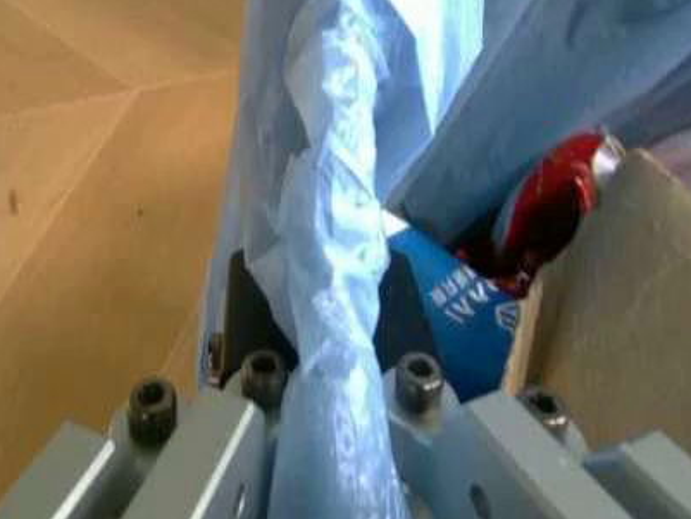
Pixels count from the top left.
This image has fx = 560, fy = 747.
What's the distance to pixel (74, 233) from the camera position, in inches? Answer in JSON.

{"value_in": 18.0}

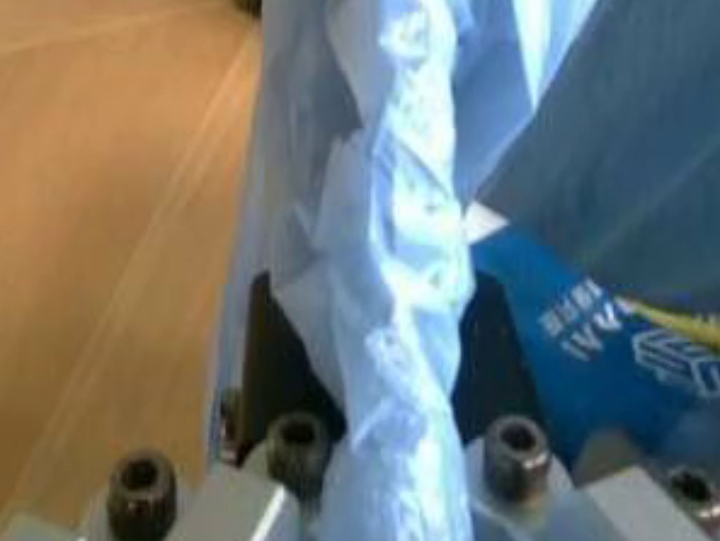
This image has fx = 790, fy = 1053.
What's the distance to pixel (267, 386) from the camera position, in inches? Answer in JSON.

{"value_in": 4.1}

